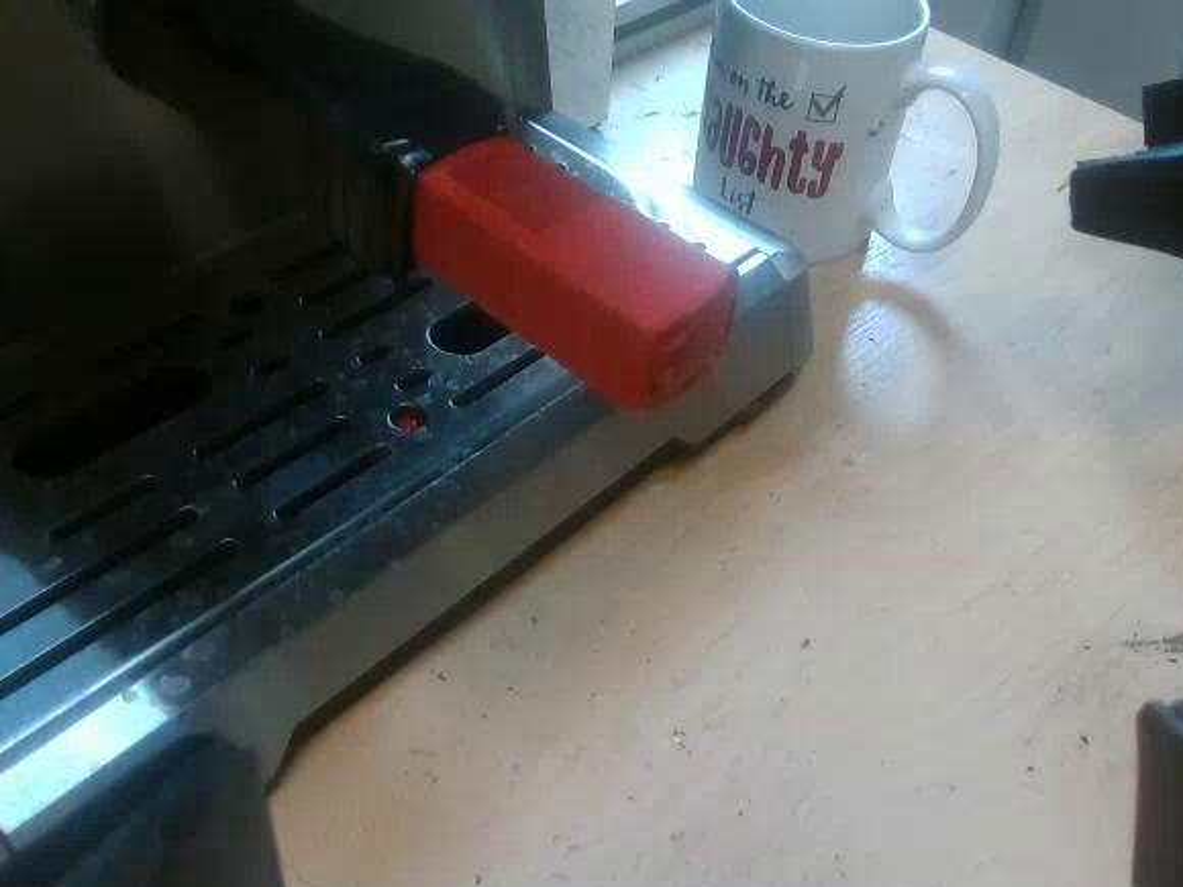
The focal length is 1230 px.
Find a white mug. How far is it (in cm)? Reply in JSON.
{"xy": [816, 123], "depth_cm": 45.9}
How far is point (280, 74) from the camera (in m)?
0.186
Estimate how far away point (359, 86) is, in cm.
18.5
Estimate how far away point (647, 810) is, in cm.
32.6
